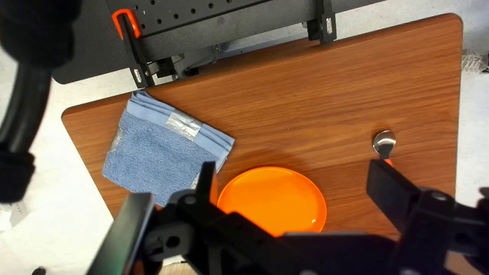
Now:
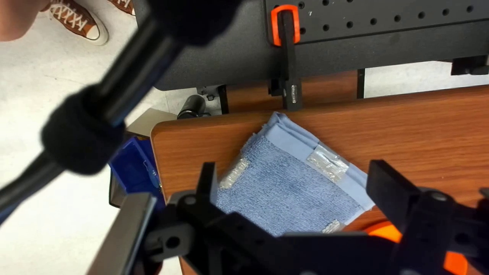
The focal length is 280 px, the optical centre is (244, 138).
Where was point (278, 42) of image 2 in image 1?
[123, 39]
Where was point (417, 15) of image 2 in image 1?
[226, 1]
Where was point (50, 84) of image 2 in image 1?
[53, 88]
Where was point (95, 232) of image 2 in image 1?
hidden
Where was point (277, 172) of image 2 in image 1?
[146, 136]
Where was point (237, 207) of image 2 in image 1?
[125, 165]
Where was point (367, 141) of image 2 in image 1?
[216, 106]
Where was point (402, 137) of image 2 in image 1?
[243, 99]
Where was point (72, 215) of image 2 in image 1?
[90, 197]
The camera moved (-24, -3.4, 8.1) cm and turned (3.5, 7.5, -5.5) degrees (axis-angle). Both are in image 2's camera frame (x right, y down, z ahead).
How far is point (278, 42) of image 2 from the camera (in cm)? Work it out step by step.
Same point in image 1: (123, 39)
Lens distortion: small
Without the rotation = (123, 39) rotated by (-3.5, -7.5, 5.5) degrees = (90, 39)
Disparity in x = 90 - 278 = -188 px
Pixels from centre = 90 - 244 = -154 px
Depth = (focal length * move right - pixels from centre * move ahead) / disparity = (280 * (-24) - (-154) * 8.1) / (-188) = (-6720 - (-1247.4)) / (-188) = -5472.6 / (-188) = 29.1 cm
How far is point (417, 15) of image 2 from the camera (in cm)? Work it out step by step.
Same point in image 1: (226, 1)
Lens distortion: small
Without the rotation = (226, 1) rotated by (-3.5, -7.5, 5.5) degrees = (202, 17)
Disparity in x = 202 - 417 = -215 px
Pixels from centre = 202 - 244 = -42 px
Depth = (focal length * move right - pixels from centre * move ahead) / disparity = (280 * (-24) - (-42) * 8.1) / (-215) = (-6720 - (-340.2)) / (-215) = -6379.8 / (-215) = 29.7 cm
